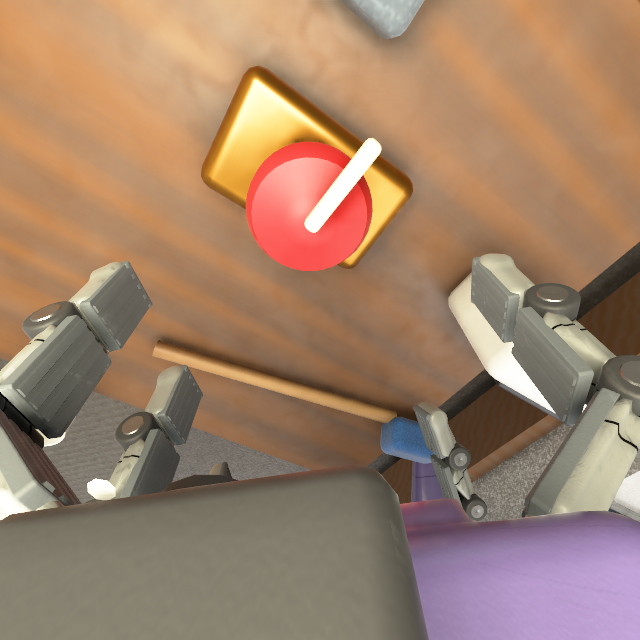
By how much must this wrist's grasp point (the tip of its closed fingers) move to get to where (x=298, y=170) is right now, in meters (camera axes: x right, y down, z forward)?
(-0.008, -0.066, 0.020)

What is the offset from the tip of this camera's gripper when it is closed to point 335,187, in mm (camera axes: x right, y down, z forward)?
(9, -55, 12)

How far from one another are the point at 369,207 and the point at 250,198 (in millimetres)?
62

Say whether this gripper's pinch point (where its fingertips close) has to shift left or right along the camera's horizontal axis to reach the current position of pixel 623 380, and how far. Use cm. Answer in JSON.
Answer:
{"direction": "right", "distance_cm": 7.1}

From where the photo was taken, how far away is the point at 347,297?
32.8 centimetres

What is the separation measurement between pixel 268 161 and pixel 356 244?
6.1cm

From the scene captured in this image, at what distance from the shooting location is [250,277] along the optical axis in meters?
0.313

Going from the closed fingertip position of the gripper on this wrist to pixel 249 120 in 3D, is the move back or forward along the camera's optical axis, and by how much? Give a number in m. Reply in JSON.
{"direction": "forward", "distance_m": 0.065}

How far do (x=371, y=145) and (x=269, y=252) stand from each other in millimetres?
76

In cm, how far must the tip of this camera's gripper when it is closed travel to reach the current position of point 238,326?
20.3

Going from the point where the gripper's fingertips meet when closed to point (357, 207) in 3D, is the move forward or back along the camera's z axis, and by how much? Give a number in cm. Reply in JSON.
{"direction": "forward", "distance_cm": 3.2}

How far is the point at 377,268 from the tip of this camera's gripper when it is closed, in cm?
17.0

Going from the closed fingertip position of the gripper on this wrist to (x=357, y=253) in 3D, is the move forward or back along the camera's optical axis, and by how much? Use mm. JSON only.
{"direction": "forward", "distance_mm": 117}

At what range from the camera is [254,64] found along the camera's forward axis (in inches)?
8.97

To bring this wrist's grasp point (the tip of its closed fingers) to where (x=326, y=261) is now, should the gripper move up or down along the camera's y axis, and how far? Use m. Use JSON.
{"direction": "up", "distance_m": 0.027}

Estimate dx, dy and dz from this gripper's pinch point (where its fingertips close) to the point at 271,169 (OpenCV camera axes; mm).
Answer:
(-21, -68, 22)

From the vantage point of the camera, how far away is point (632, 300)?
1.104 meters

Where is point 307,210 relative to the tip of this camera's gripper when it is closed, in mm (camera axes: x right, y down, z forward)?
(-4, -48, 23)

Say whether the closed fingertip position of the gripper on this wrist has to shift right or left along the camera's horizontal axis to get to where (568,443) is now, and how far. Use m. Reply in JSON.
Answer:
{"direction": "right", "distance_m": 0.053}

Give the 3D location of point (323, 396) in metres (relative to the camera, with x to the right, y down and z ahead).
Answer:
(0.004, 0.080, 0.381)
